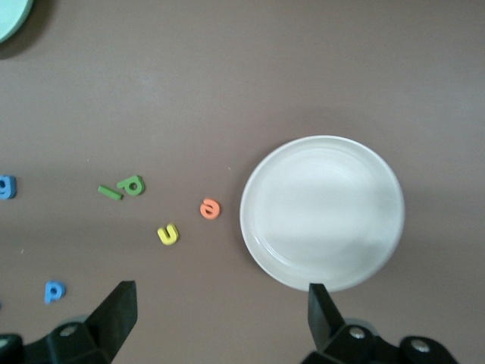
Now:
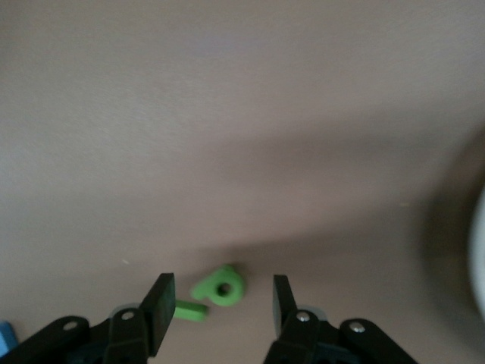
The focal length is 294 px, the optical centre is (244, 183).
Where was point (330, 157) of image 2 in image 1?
[200, 135]
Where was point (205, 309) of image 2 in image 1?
[122, 196]
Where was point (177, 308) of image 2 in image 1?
[107, 190]
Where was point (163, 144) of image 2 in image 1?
[123, 106]
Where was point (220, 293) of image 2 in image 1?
[130, 188]
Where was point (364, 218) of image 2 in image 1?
[209, 169]
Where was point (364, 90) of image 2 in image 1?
[221, 108]
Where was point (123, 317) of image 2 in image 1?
on the gripper
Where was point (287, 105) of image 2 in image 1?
[185, 105]
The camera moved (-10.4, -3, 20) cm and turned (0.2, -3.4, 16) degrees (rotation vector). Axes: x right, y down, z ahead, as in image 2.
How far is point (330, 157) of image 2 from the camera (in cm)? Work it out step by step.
Same point in image 1: (200, 135)
Lens distortion: small
Corrected for the turn = (200, 135) rotated by (-0.2, 3.4, -16) degrees = (206, 148)
Disparity in x = 206 - 330 = -124 px
Pixels from centre = 206 - 244 = -38 px
Depth = (focal length * move right - pixels from centre * move ahead) / disparity = (294 * (-10.4) - (-38) * 20) / (-124) = (-3057.6 - (-760)) / (-124) = -2297.6 / (-124) = 18.5 cm
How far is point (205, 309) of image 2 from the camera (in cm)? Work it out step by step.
Same point in image 1: (122, 196)
Lens distortion: small
Corrected for the turn = (122, 196) rotated by (-0.2, 3.4, -16) degrees = (150, 227)
Disparity in y = 227 - 309 = -82 px
Pixels from centre = 227 - 183 = 44 px
Depth = (focal length * move down - pixels from centre * move ahead) / disparity = (294 * (-3) - 44 * 20) / (-82) = (-882 - 880) / (-82) = -1762 / (-82) = 21.5 cm
